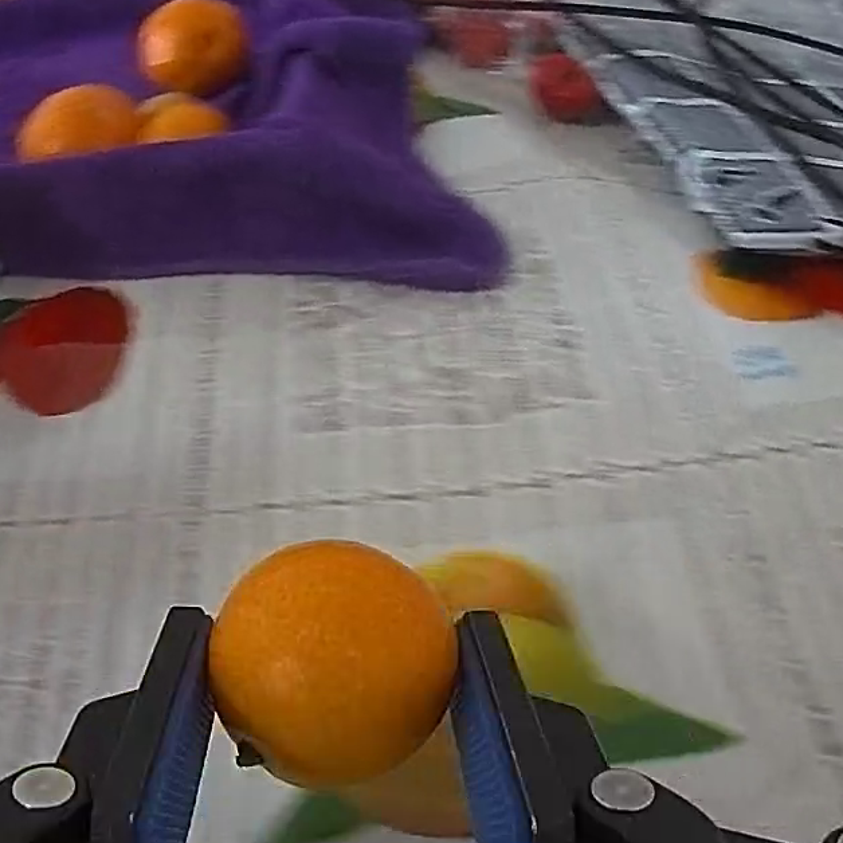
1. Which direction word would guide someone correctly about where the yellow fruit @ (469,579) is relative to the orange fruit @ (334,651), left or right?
Right
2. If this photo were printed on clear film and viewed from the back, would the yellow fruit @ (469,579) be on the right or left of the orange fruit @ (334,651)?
Left
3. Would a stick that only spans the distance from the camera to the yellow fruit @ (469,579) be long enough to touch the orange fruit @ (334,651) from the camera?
Yes
